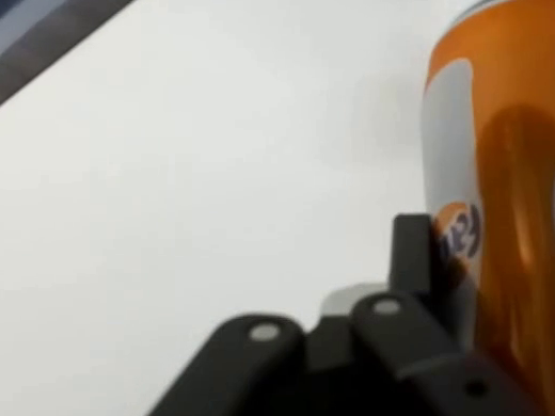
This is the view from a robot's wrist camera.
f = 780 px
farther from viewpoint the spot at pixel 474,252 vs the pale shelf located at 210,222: pale shelf located at 210,222
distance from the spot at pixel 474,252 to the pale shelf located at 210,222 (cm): 12.7
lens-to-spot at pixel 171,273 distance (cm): 28.1
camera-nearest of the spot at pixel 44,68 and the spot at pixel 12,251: spot at pixel 44,68
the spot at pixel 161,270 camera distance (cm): 27.8
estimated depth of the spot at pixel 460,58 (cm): 15.8
